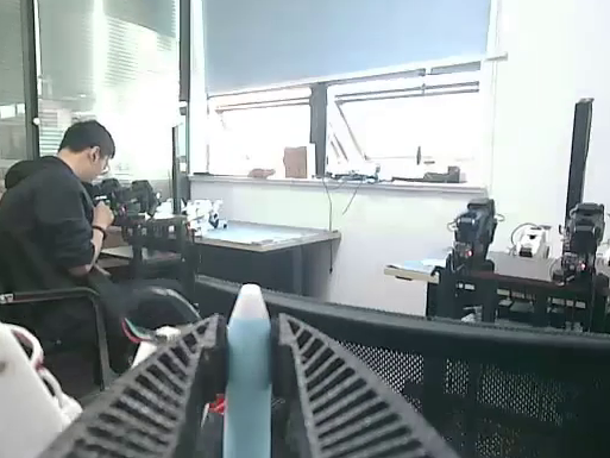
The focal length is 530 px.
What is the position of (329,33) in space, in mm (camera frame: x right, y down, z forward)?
(132, -1036, 2883)

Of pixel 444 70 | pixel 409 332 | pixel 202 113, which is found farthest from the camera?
pixel 202 113

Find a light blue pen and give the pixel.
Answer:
[247, 374]

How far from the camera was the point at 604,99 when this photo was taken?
2.118m

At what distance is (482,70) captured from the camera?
2.425 meters

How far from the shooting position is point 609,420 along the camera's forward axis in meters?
0.461

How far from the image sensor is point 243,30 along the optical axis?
10.760 ft

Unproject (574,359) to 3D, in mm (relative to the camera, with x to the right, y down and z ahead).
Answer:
(223, 108, 444)

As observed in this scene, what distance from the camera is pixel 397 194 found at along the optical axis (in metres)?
2.752

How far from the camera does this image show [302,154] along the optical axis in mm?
3122

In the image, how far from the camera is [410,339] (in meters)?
0.495

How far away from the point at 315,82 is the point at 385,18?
51.9 cm

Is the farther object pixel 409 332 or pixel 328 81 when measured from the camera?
pixel 328 81

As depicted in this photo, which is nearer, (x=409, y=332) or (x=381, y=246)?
(x=409, y=332)

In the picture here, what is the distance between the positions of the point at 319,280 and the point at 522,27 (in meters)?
1.557

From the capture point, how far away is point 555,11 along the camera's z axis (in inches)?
86.74

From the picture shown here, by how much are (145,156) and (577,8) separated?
98.23 inches

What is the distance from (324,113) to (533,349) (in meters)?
2.663
